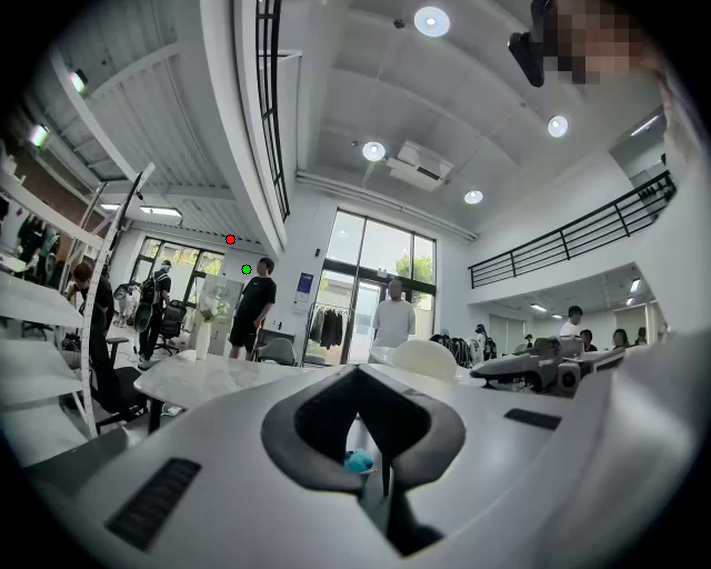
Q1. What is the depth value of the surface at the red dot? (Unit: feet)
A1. 11.6

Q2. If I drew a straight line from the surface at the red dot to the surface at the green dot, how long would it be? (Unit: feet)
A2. 3.0

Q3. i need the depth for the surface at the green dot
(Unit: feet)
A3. 11.6

